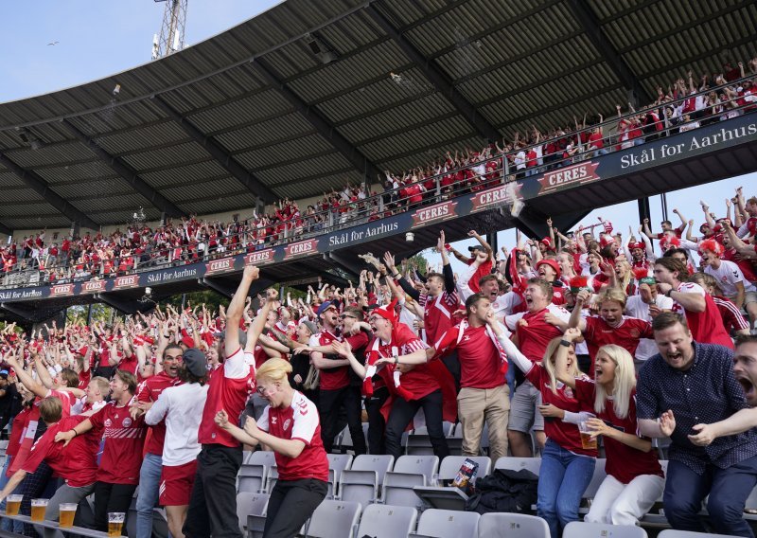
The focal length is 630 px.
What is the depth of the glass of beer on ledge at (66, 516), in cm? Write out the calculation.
Opposite edges: (68, 502), (68, 527)
Real size ≈ 20.9 cm
Size in pixels = 527 - 502 = 25 px
Depth = focal length · real size / size in pixels = 630 · 20.9 / 25 = 526.7 cm
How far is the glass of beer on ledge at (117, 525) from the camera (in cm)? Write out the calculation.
Opposite edges: (116, 512), (116, 537)
Real size ≈ 20.1 cm
Size in pixels = 537 - 512 = 25 px
Depth = focal length · real size / size in pixels = 630 · 20.1 / 25 = 506.5 cm
